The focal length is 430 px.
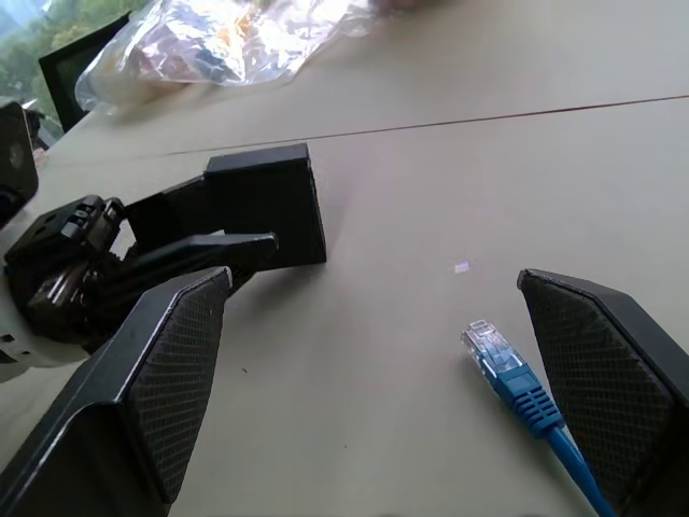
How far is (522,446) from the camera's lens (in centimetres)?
13.5

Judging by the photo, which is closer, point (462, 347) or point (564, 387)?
point (564, 387)

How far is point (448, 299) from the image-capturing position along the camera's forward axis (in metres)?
0.181

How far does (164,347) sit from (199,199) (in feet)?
0.475

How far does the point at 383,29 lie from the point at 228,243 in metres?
0.356

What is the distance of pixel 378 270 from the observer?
206 mm

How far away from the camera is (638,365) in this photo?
0.206 ft

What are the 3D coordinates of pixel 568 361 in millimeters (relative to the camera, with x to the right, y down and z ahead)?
(44, 20, 80)

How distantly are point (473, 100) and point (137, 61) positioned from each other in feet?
1.271

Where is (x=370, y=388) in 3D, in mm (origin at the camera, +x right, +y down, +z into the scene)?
(13, 51, 168)

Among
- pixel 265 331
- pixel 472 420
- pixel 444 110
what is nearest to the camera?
pixel 472 420

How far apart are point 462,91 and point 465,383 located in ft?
0.732

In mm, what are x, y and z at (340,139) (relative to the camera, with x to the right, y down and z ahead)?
(2, -87, 310)

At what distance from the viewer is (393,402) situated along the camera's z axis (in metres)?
0.161

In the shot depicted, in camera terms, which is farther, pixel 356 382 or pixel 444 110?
pixel 444 110

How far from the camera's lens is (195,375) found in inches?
2.97

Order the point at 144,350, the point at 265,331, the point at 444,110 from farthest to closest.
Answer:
the point at 444,110, the point at 265,331, the point at 144,350

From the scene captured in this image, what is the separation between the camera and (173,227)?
20.7cm

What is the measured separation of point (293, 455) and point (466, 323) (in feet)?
0.277

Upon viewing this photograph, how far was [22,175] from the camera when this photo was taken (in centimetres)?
16.8

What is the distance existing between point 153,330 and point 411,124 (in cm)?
25.8

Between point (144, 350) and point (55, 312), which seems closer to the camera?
point (144, 350)

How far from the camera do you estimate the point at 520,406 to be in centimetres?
13.6
